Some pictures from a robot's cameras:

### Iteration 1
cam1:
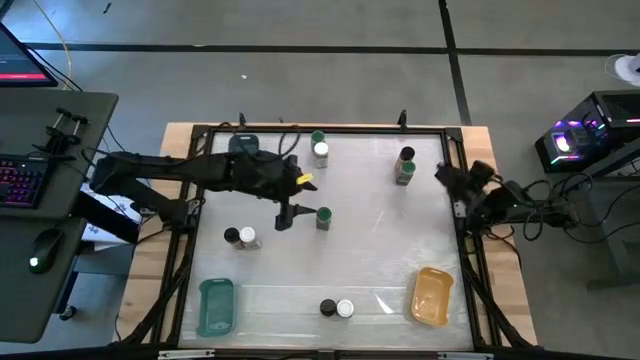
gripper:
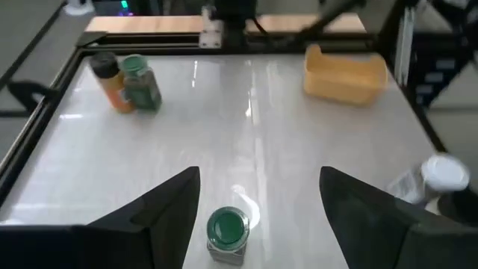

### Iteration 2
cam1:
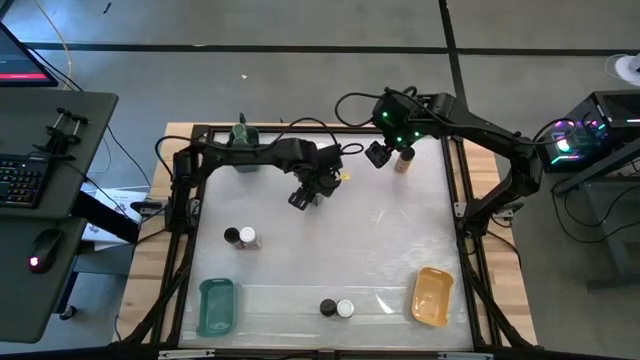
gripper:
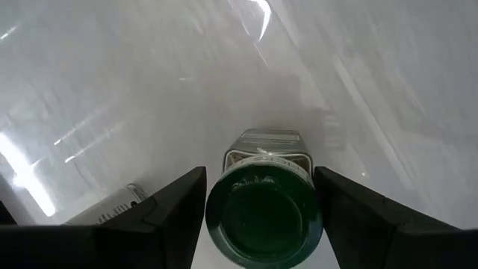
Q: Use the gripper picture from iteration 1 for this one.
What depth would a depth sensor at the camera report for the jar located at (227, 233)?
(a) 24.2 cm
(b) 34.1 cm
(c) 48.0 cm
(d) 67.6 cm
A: a
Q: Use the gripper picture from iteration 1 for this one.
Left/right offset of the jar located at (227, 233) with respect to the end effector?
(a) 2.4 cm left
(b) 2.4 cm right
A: a
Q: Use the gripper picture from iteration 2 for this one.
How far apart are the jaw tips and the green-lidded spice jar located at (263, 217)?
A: 2.4 cm.
